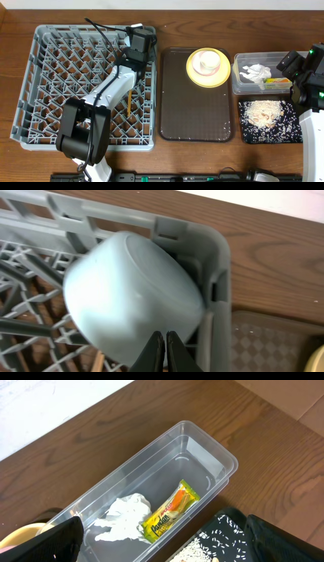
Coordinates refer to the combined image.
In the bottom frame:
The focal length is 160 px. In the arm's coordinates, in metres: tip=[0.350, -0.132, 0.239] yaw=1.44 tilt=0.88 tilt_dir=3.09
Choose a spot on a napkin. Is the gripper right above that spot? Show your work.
Napkin: at (124, 514)
Going straight down, the gripper lands at: (173, 543)
Error right in the picture ≈ -0.092 m
Error up in the picture ≈ 0.051 m
Picture right, in the arm's axes = (cos(yaw), sin(yaw)) = (cos(1.44), sin(1.44)) = (0.130, 0.991)
Picture up, in the arm's axes = (-sin(yaw), cos(yaw)) = (-0.991, 0.130)
Move = error right × picture right + error up × picture up = -0.092 × (0.130, 0.991) + 0.051 × (-0.991, 0.130) = (-0.063, -0.085) m
New position = tip + move = (0.350, -0.132) + (-0.063, -0.085) = (0.287, -0.217) m
Length of the move = √((-0.063)² + (-0.085)²) = 0.106 m
Lined up (within 0.02 m)? 0.106 ≥ 0.02, so no
